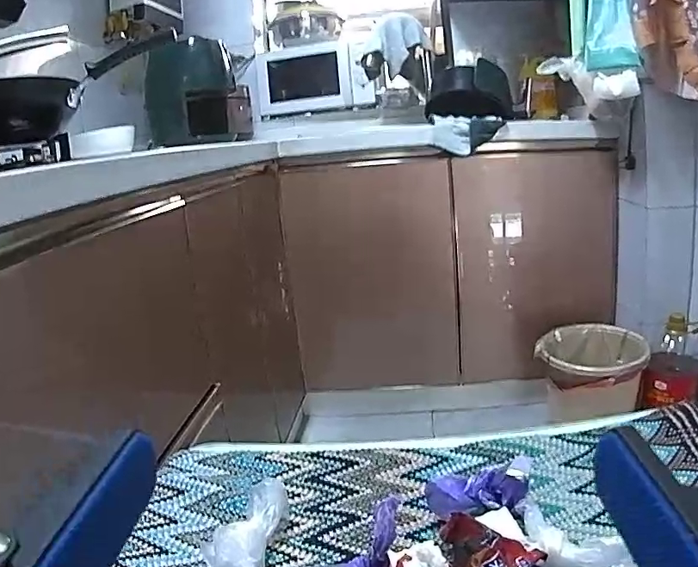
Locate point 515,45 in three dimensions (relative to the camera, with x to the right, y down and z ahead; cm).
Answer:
(59.8, -86.6, 171.2)

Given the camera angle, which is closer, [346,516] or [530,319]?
[346,516]

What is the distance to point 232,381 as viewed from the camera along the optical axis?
0.945m

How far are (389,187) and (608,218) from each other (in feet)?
1.962

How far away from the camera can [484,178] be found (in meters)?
1.301

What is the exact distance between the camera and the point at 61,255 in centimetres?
47.9

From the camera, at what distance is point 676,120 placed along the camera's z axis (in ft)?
3.372

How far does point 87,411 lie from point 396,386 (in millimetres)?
1088

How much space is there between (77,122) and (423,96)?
1111 millimetres

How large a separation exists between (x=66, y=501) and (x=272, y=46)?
198.6 cm

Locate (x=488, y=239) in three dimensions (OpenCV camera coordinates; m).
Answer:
(0.363, -0.114, 1.345)

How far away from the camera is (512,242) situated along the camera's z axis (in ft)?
4.397

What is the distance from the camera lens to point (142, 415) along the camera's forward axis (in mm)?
616

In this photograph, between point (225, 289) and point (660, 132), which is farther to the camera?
point (660, 132)

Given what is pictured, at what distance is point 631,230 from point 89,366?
1247 mm

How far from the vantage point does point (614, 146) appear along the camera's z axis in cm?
122.9

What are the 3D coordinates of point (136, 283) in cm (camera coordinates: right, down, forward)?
(-26.9, 0.1, 63.2)

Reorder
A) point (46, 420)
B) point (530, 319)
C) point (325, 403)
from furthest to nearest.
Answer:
1. point (325, 403)
2. point (530, 319)
3. point (46, 420)

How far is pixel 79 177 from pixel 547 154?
1125 millimetres

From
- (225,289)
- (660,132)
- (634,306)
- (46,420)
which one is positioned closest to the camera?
(46,420)

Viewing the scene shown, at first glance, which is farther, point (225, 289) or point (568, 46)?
point (568, 46)

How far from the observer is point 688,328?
1070mm

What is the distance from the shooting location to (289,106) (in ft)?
5.982
